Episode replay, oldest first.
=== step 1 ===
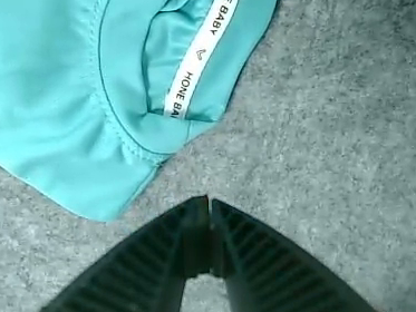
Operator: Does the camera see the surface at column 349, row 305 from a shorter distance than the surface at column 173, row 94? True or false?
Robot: True.
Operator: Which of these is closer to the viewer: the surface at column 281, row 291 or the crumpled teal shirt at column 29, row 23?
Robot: The surface at column 281, row 291.
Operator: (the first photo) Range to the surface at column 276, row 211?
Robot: 24.2 cm.
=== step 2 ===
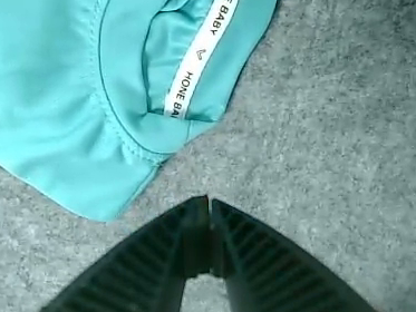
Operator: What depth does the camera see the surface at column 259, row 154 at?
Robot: 23.7 cm.
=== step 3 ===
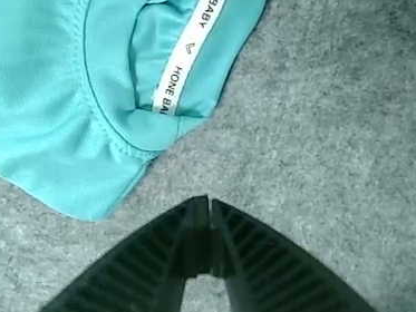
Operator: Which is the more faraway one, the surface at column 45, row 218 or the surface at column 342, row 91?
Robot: The surface at column 45, row 218.
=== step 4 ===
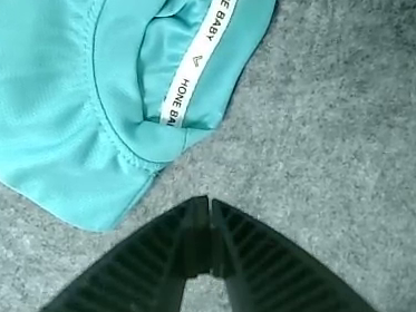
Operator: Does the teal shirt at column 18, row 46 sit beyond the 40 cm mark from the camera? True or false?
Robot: False.
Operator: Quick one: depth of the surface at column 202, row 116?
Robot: 22.0 cm.
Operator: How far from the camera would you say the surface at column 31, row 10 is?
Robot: 19.9 cm.
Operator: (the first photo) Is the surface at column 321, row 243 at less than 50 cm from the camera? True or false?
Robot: True.
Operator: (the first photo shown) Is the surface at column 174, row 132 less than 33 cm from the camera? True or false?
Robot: True.
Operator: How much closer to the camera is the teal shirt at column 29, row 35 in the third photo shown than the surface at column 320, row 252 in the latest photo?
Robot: 3.5 cm.
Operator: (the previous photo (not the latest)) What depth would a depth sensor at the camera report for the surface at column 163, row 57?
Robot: 20.9 cm.
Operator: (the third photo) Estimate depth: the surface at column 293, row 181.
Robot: 23.1 cm.
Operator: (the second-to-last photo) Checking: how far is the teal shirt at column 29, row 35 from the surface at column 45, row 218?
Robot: 9.6 cm.
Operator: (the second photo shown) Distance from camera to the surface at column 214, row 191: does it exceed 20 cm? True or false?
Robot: True.
